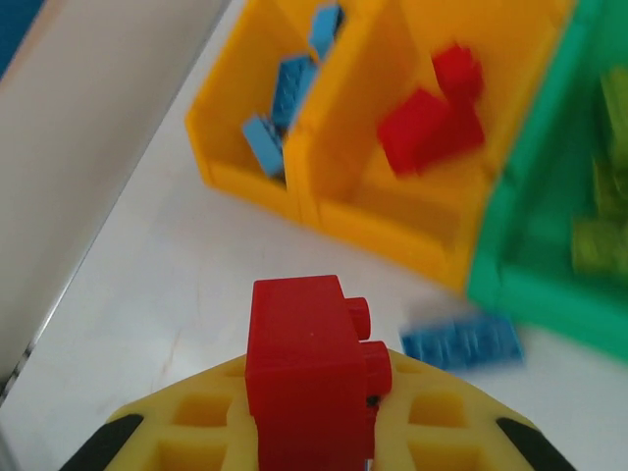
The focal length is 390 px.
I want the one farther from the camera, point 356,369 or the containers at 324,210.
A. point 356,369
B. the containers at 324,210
B. the containers at 324,210
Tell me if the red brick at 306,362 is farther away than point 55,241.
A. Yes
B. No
B. No
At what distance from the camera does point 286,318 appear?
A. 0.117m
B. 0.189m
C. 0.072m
C. 0.072m
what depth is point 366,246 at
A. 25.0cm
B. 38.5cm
A. 25.0cm
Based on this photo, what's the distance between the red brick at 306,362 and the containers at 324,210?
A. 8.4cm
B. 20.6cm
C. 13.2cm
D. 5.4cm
B. 20.6cm
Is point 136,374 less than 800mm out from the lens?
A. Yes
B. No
A. Yes
